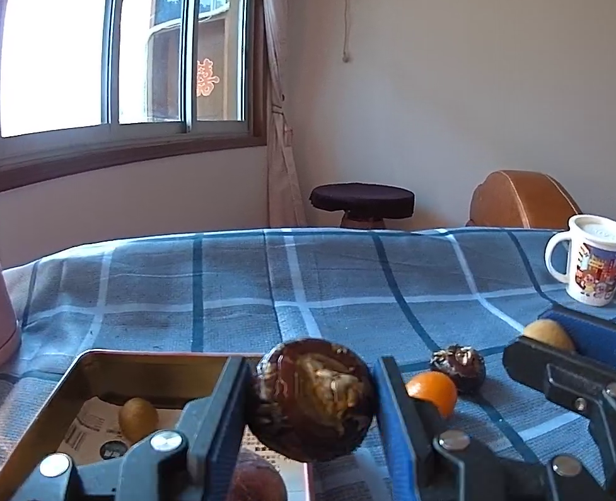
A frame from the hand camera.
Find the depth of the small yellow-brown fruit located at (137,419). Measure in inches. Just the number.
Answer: 7.9
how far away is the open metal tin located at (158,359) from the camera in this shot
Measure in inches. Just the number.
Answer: 9.0
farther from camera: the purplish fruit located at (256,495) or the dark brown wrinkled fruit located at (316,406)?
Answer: purplish fruit
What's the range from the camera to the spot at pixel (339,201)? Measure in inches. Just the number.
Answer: 83.0
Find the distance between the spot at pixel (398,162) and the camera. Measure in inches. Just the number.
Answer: 97.5
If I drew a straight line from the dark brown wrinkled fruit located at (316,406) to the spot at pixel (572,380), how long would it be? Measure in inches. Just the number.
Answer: 3.3
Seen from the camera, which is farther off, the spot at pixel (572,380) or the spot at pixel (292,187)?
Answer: spot at pixel (292,187)
